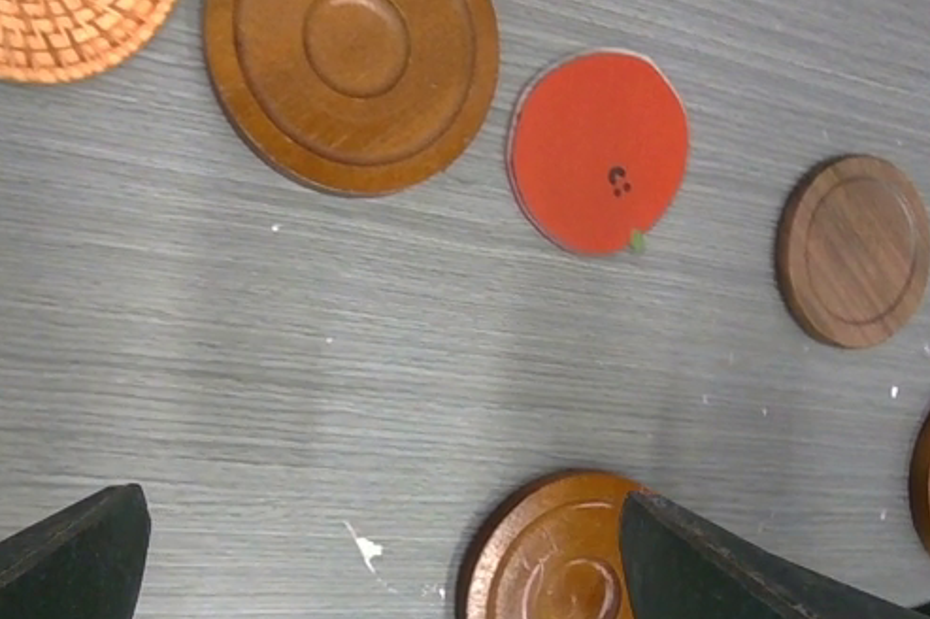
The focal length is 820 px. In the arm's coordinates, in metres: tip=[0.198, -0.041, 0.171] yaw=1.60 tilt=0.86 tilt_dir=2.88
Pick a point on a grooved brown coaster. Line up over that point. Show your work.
Grooved brown coaster: pixel (544, 599)
Spot straight below the gripper: (247, 429)
Gap right in the image: about 0.121 m
Gap up in the image: about -0.074 m
Image right, in the arm's axes = (cos(yaw), sin(yaw)) = (cos(1.60), sin(1.60)) = (-0.029, 1.000)
Image up, in the arm's axes = (-sin(yaw), cos(yaw)) = (-1.000, -0.029)
Move = gap right * image right + gap up * image up = 0.121 * (-0.029, 1.000) + (-0.074) * (-1.000, -0.029) = (0.070, 0.123) m
Target = tip + move = (0.198, -0.041) + (0.070, 0.123) = (0.268, 0.082) m
Length of the move = sqrt(0.070^2 + 0.123^2) = 0.142 m
Already lined up (within 0.02 m)? 0.142 >= 0.02, so no
